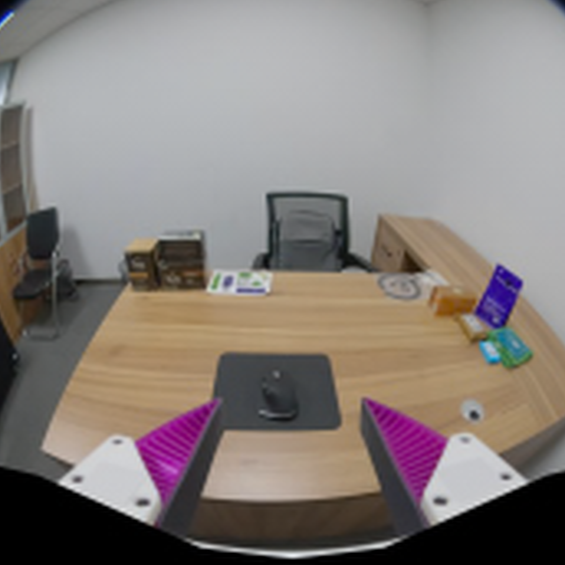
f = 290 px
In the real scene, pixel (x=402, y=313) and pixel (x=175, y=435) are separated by 0.82 metres, point to point.
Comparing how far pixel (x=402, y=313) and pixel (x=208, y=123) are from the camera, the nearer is pixel (x=402, y=313).
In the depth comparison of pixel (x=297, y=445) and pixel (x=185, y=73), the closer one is pixel (x=297, y=445).
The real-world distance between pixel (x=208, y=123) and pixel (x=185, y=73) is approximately 0.44 metres.
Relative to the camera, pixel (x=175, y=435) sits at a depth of 0.11 metres.
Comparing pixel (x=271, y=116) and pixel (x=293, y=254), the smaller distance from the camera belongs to pixel (x=293, y=254).
